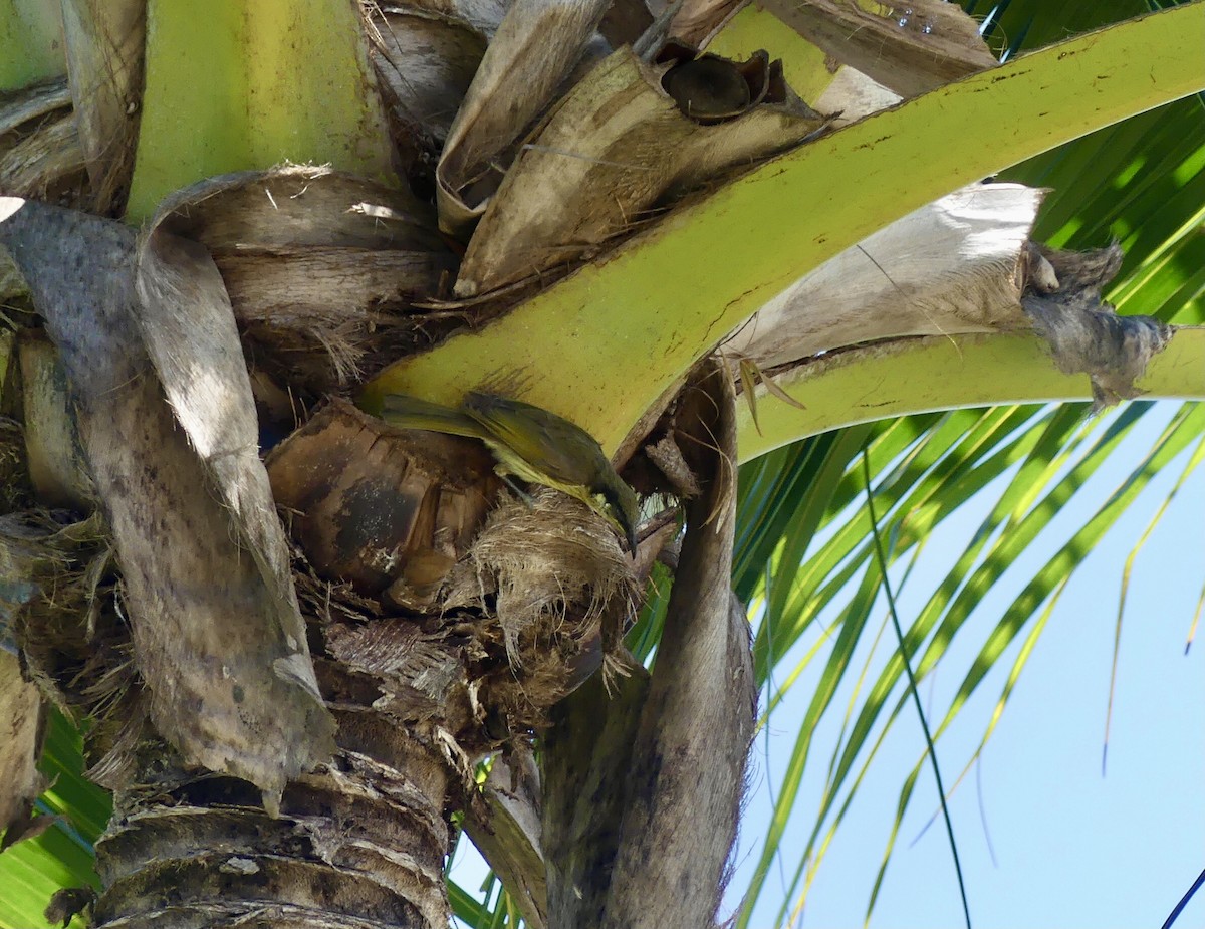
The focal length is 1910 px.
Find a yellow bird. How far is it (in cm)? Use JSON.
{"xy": [528, 448], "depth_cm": 114.7}
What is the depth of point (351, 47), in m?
1.19
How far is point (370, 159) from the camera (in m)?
1.20
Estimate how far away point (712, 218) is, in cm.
115.5
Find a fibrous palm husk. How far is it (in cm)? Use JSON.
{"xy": [626, 158], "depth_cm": 115.3}
